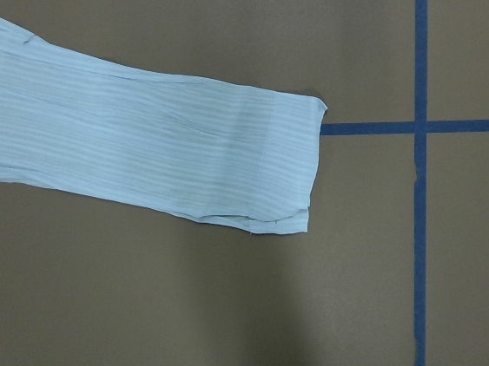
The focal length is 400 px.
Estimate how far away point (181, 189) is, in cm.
35.3
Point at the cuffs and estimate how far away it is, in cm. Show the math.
Location: (293, 158)
Endpoints: (276, 231), (300, 96)
Size in the image = sqrt((300 - 276)^2 + (231 - 96)^2) = 137 px
True size: about 11.7 cm
Distance from the camera = focal length * true size / size in the image = 400 * 11.7 / 137 = 34.2 cm
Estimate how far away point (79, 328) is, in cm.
36.7
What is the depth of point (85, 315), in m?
0.366
